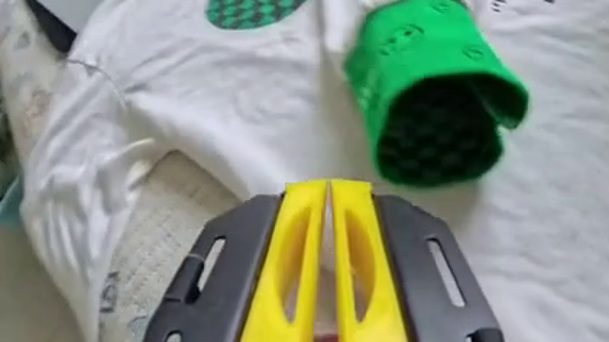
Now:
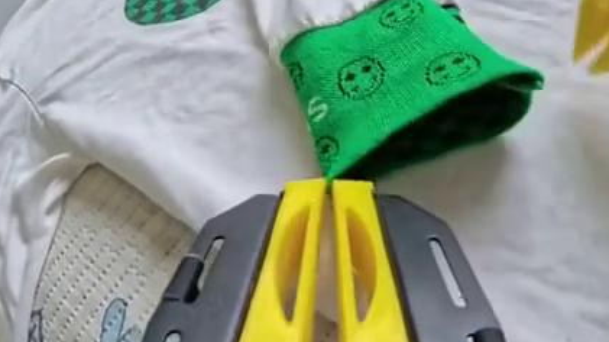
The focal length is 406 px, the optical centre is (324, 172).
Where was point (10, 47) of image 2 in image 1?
[96, 36]
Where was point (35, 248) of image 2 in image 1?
[116, 219]
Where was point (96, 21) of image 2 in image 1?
[179, 20]
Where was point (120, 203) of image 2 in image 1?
[196, 188]
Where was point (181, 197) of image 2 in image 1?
[253, 188]
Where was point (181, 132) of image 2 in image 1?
[256, 131]
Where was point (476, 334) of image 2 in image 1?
on the gripper
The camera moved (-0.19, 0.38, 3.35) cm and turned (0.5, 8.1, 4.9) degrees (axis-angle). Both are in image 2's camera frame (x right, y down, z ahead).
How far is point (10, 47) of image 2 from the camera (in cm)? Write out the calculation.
In image 1: (96, 36)
Lens distortion: too large to triangulate
Depth ≈ 35.7 cm
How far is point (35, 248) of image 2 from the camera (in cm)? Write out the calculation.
In image 1: (116, 219)
Lens distortion: too large to triangulate
Depth ≈ 23.9 cm
